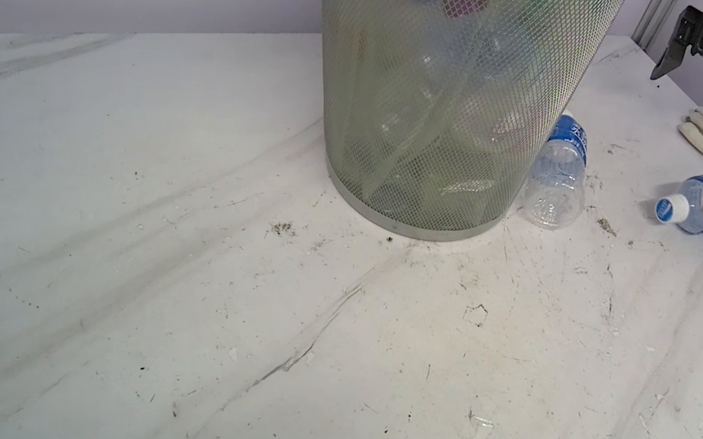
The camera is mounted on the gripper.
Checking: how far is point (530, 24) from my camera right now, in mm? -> 288 mm
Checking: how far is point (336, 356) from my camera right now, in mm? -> 370 mm
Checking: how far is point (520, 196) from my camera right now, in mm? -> 507 mm
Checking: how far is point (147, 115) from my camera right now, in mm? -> 532 mm
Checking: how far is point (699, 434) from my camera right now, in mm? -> 337 mm
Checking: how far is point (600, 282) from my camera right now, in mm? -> 439 mm
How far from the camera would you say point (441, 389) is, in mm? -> 356 mm
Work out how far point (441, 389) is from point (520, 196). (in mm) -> 247 mm
